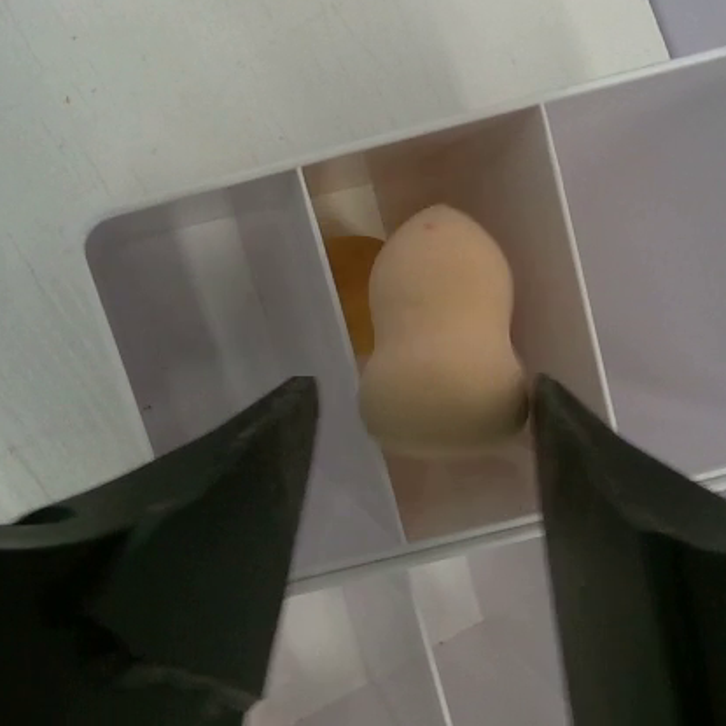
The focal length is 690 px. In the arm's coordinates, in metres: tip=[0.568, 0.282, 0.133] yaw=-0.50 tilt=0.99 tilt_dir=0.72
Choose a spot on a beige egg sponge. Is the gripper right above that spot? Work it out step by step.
Beige egg sponge: at (438, 333)
Going straight down, the gripper lands at: (422, 392)
Error right in the image ≈ 0.004 m
Error up in the image ≈ 0.013 m
Image right, in the arm's axes = (cos(yaw), sin(yaw)) = (cos(-0.50), sin(-0.50)) = (0.878, -0.479)
Image up, in the arm's axes = (-sin(yaw), cos(yaw)) = (0.479, 0.878)
Move = error right * image right + error up * image up = 0.004 * (0.878, -0.479) + 0.013 * (0.479, 0.878) = (0.010, 0.009) m
New position = tip + move = (0.568, 0.282) + (0.010, 0.009) = (0.578, 0.291) m
Distance to move = sqrt(0.010^2 + 0.009^2) = 0.013 m
Lined up (within 0.02 m)? 0.013 < 0.02, so yes
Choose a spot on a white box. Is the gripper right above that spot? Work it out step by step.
White box: at (714, 81)
Going straight down, the gripper lands at: (422, 392)
Error right in the image ≈ 0.061 m
Error up in the image ≈ 0.071 m
Image right, in the arm's axes = (cos(yaw), sin(yaw)) = (cos(-0.50), sin(-0.50)) = (0.878, -0.479)
Image up, in the arm's axes = (-sin(yaw), cos(yaw)) = (0.479, 0.878)
Move = error right * image right + error up * image up = 0.061 * (0.878, -0.479) + 0.071 * (0.479, 0.878) = (0.088, 0.033) m
New position = tip + move = (0.568, 0.282) + (0.088, 0.033) = (0.656, 0.315) m
Distance to move = sqrt(0.088^2 + 0.033^2) = 0.094 m
Lined up (within 0.02 m)? 0.094 >= 0.02, so no
